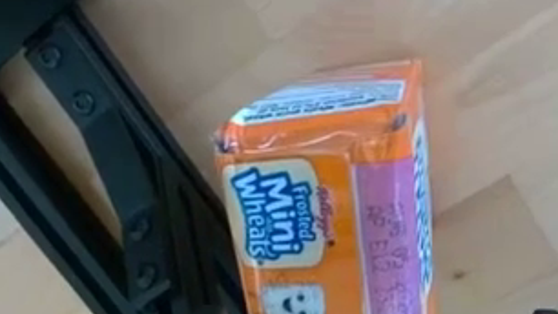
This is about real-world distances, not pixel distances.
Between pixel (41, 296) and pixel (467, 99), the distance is 8.7 inches.
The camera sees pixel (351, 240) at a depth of 4.5 inches.
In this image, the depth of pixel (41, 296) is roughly 11.5 inches.
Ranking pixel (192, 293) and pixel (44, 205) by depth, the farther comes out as pixel (44, 205).
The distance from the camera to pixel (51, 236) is 10.2 inches.
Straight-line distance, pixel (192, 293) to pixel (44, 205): 3.5 inches.
